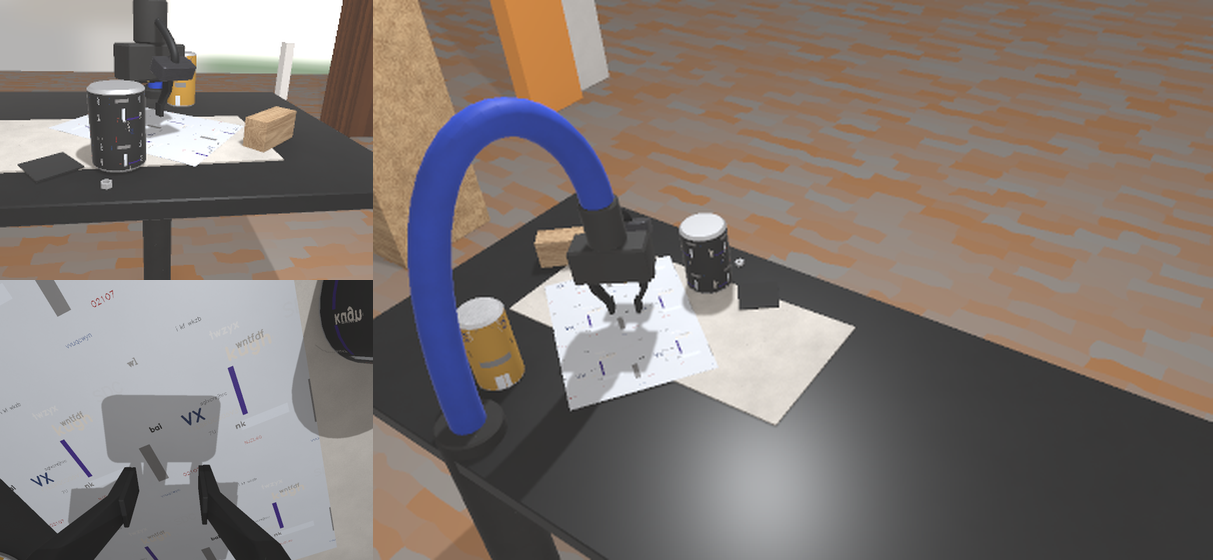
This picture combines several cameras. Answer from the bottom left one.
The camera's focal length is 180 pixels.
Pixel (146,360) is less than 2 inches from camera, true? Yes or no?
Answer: No
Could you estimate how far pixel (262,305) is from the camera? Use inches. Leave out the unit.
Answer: 3.7
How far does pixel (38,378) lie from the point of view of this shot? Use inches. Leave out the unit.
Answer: 4.0
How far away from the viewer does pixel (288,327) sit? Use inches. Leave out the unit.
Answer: 3.9
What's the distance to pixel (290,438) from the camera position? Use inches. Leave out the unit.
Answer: 4.9
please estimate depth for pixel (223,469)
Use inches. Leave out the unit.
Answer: 5.2
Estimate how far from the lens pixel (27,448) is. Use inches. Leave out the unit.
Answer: 4.6
